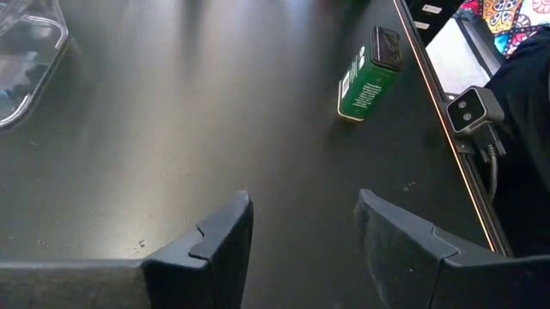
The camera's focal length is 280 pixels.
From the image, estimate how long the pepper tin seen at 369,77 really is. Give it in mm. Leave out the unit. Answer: 98
